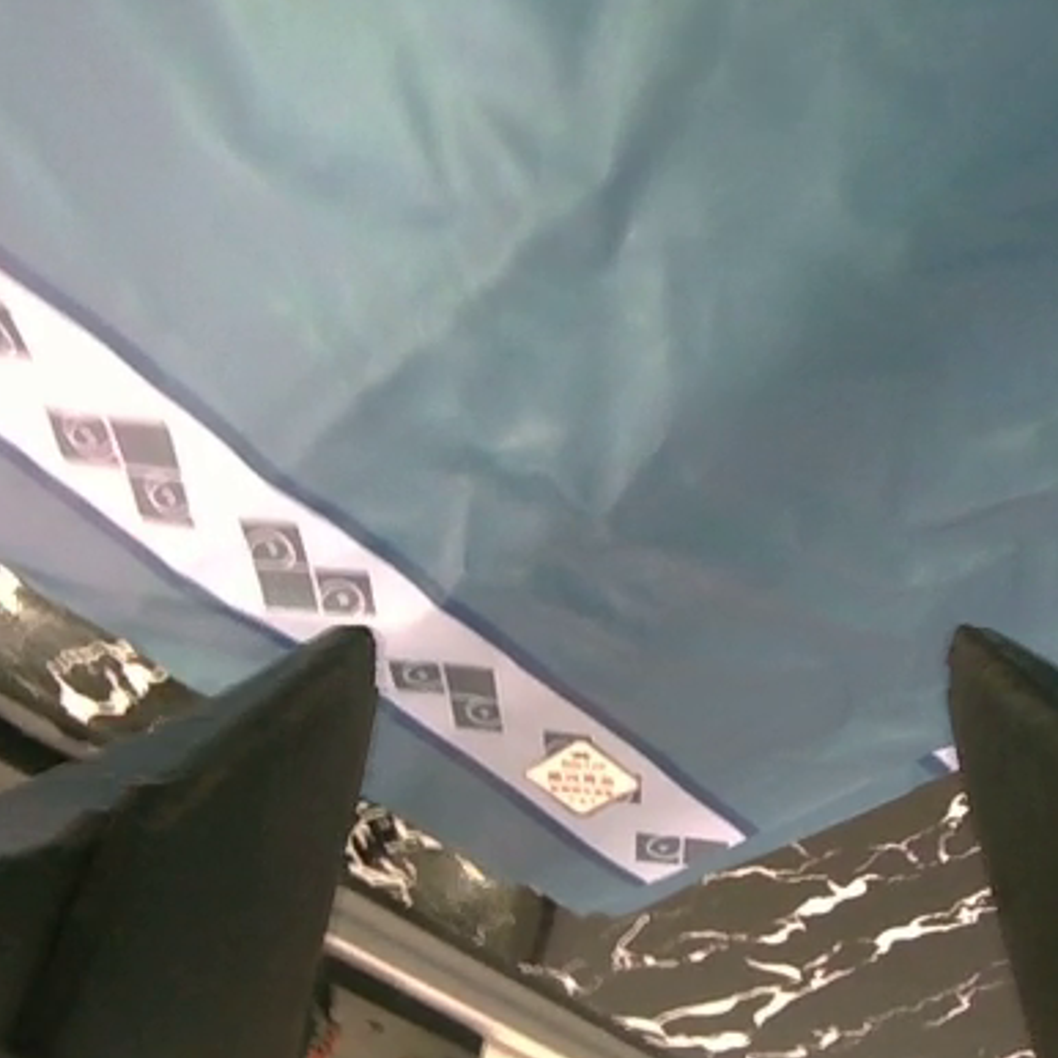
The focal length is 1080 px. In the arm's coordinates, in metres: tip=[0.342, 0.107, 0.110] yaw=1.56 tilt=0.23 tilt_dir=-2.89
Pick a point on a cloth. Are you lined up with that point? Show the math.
Cloth: at (648, 275)
Spot straight below the gripper: (688, 305)
Gap right in the picture ≈ -0.009 m
Gap up in the picture ≈ 0.007 m
Picture right, in the arm's axes = (cos(yaw), sin(yaw)) = (cos(1.56), sin(1.56)) = (0.011, 1.000)
Picture up, in the arm's axes = (-sin(yaw), cos(yaw)) = (-1.000, 0.011)
Move = gap right × picture right + gap up × picture up = -0.009 × (0.011, 1.000) + 0.007 × (-1.000, 0.011) = (-0.007, -0.009) m
New position = tip + move = (0.342, 0.107) + (-0.007, -0.009) = (0.335, 0.098) m
Length of the move = √((-0.007)² + (-0.009)²) = 0.011 m
Lined up (within 0.02 m)? 0.011 < 0.02, so yes
